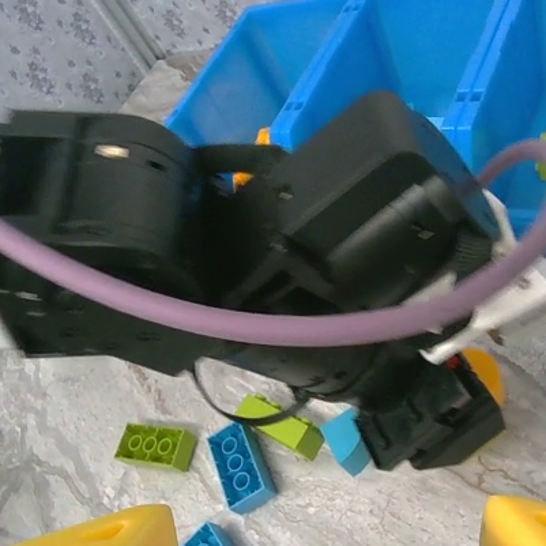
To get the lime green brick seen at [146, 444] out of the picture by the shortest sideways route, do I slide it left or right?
left
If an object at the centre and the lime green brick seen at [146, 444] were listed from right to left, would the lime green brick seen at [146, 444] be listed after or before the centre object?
after
